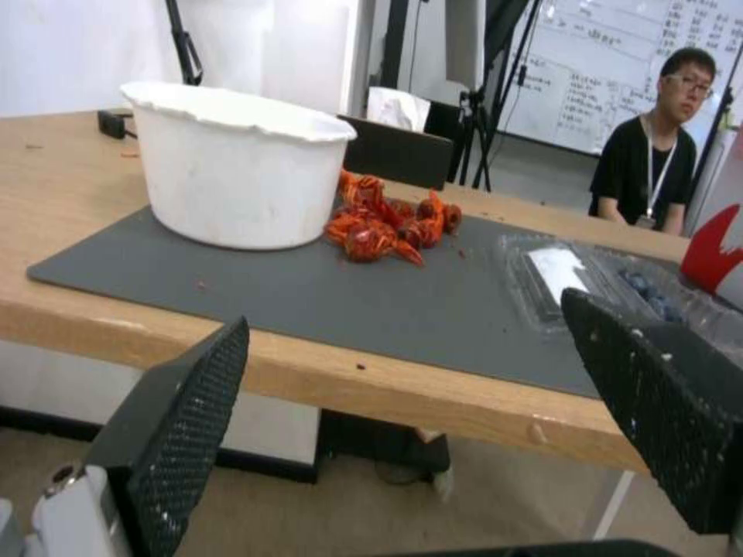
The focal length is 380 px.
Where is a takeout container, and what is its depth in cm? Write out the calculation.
Location: (244, 167)
Edges: (141, 151), (335, 190)
Apparent span = √((335 − 141)² + (190 − 151)²) = 198 px
Physical span ≈ 18.2 cm
Distance from the camera = focal length × physical span / apparent span = 380 × 18.2 / 198 = 34.9 cm
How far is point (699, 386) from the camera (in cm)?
7.1
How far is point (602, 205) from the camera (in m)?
1.956
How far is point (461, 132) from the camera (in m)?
2.267
